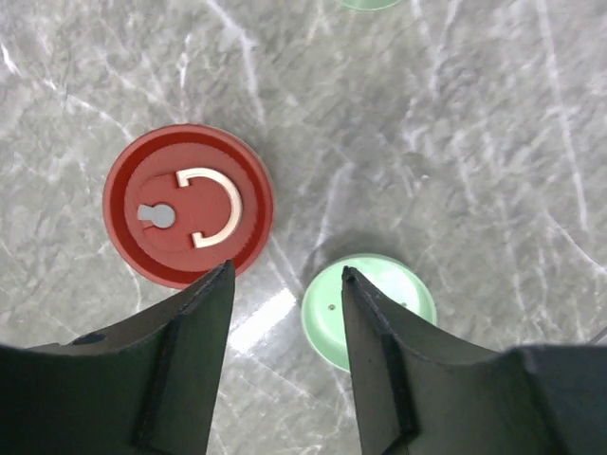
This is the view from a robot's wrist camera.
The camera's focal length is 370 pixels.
Question: What's the camera's distance to the red lid at x=188, y=204?
Answer: Close to 25.5 cm.

Question: What's the camera's distance to the green lid at x=327, y=323?
Answer: Close to 34.5 cm.

Question: What's the camera's distance to the point at x=29, y=166?
Answer: Close to 29.8 cm.

Question: What's the camera's distance to the point at x=566, y=227?
Answer: Close to 35.7 cm.

Question: What's the camera's distance to the point at x=374, y=94?
Answer: Close to 31.6 cm.

